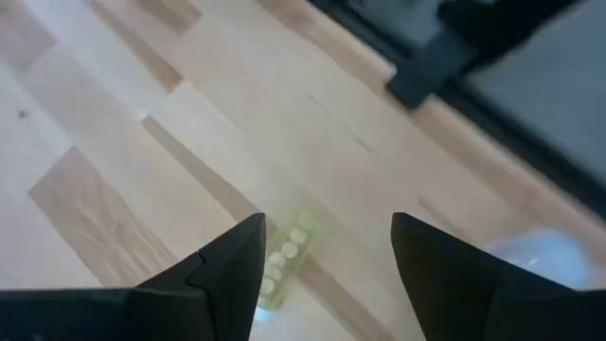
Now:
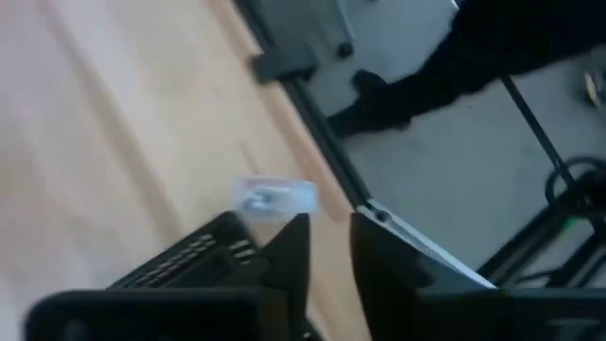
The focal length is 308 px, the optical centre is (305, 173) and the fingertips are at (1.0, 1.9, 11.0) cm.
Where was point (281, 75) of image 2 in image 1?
[434, 88]
